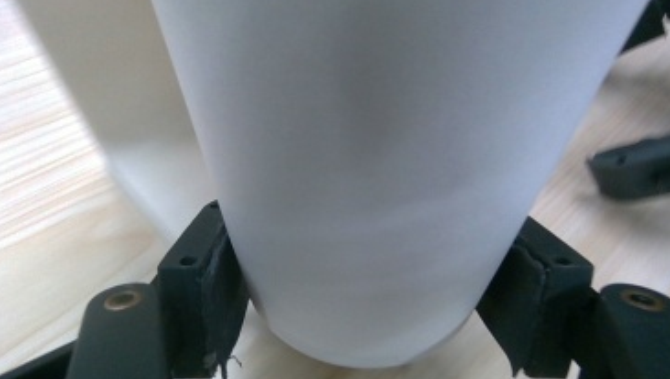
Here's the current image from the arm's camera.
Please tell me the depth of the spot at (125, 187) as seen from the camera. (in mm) about 152mm
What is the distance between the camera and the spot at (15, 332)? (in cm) about 11.6cm
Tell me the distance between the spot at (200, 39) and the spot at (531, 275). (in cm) about 6.6cm
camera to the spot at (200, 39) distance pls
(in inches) about 1.6in
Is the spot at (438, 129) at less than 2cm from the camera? no
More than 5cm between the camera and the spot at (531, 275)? yes
